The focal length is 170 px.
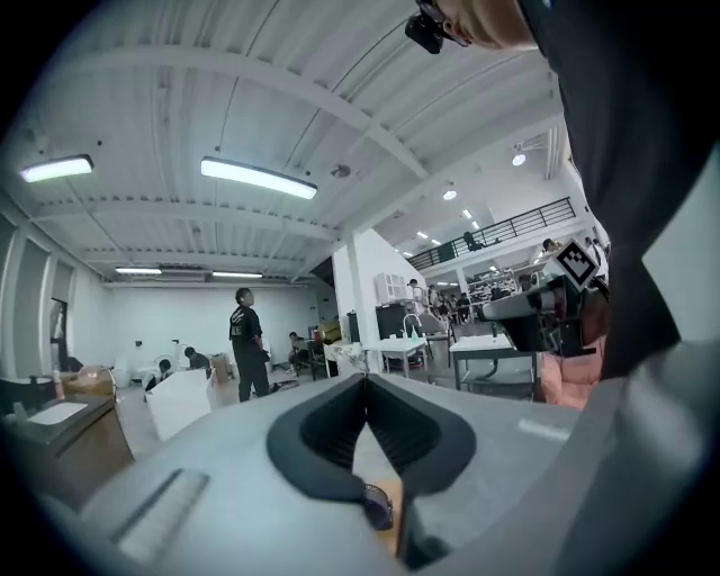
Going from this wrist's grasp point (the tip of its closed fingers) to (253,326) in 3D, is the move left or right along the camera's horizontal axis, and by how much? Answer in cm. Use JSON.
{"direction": "left", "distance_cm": 133.2}

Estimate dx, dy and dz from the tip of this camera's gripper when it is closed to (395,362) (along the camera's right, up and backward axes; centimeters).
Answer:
(49.6, -107.2, -236.7)

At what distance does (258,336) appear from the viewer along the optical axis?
1.857 m

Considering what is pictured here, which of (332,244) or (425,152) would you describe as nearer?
(425,152)

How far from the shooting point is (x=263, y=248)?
10.875 ft

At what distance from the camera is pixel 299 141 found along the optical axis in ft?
4.241

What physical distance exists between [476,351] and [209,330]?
216.45 inches

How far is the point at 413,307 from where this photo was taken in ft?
8.567

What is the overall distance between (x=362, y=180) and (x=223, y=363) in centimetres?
496.2

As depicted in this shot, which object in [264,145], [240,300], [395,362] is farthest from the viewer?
[395,362]

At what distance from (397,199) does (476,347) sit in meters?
1.986

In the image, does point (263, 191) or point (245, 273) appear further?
point (245, 273)

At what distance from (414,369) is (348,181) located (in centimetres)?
277.2

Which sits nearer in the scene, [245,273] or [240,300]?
[240,300]

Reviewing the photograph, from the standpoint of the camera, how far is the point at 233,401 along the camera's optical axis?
2169mm

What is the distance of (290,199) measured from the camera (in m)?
2.117

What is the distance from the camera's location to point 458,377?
1.322 meters

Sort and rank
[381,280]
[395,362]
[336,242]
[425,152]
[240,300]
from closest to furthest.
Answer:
1. [425,152]
2. [240,300]
3. [395,362]
4. [336,242]
5. [381,280]

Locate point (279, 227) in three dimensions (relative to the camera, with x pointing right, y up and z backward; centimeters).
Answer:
(-130.9, 98.3, -242.8)

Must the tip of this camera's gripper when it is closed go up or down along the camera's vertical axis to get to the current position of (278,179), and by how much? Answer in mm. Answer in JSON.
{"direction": "up", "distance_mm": 1121}

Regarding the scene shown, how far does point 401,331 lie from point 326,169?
7.756 ft

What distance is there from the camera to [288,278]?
5.186 metres

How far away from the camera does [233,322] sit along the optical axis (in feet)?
6.009

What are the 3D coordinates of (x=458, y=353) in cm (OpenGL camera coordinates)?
(82.7, -55.2, -130.5)

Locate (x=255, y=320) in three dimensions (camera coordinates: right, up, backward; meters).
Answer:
(-1.328, -0.374, -1.892)

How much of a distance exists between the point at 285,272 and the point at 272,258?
93.3cm

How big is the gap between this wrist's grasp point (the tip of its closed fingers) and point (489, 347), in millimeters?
1467
